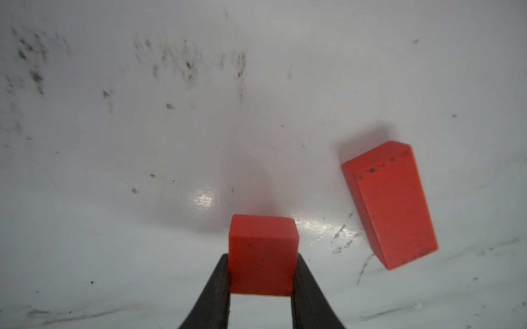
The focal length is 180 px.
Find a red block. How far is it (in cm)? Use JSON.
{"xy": [381, 175], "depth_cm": 8.8}
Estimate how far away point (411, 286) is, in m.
0.12
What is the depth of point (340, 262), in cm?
11.7
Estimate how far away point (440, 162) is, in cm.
10.2
